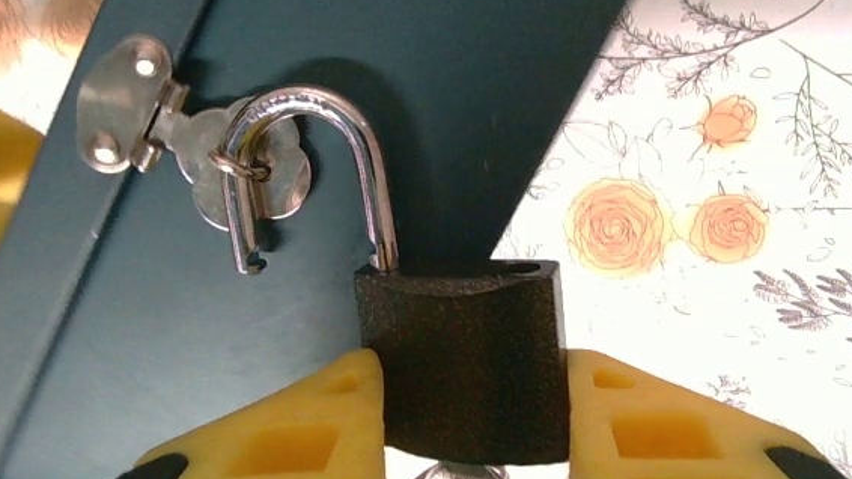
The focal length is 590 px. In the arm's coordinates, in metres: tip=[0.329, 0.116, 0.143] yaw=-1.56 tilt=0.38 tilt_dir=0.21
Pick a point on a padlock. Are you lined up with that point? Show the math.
Padlock: at (467, 339)
Going straight down, the gripper lands at: (474, 383)
Gap right in the picture ≈ -0.001 m
Gap up in the picture ≈ 0.010 m
Picture right, in the arm's axes = (cos(yaw), sin(yaw)) = (cos(-1.56), sin(-1.56)) = (0.011, -1.000)
Picture up, in the arm's axes = (-sin(yaw), cos(yaw)) = (1.000, 0.011)
Move = gap right · picture right + gap up · picture up = -0.001 · (0.011, -1.000) + 0.010 · (1.000, 0.011) = (0.010, 0.001) m
Goal = tip + move = (0.329, 0.116) + (0.010, 0.001) = (0.339, 0.117) m
Distance to move = √(0.010² + 0.001²) = 0.010 m
Lined up (within 0.02 m)? 0.010 < 0.02, so yes
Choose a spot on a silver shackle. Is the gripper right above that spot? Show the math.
Silver shackle: at (276, 106)
Going straight down, the gripper lands at: (474, 383)
Gap right in the picture ≈ -0.030 m
Gap up in the picture ≈ 0.043 m
Picture right, in the arm's axes = (cos(yaw), sin(yaw)) = (cos(-1.56), sin(-1.56)) = (0.011, -1.000)
Picture up, in the arm's axes = (-sin(yaw), cos(yaw)) = (1.000, 0.011)
Move = gap right · picture right + gap up · picture up = -0.030 · (0.011, -1.000) + 0.043 · (1.000, 0.011) = (0.043, 0.030) m
Goal = tip + move = (0.329, 0.116) + (0.043, 0.030) = (0.372, 0.146) m
Distance to move = √(0.043² + 0.030²) = 0.052 m
Lined up (within 0.02 m)? 0.052 ≥ 0.02, so no
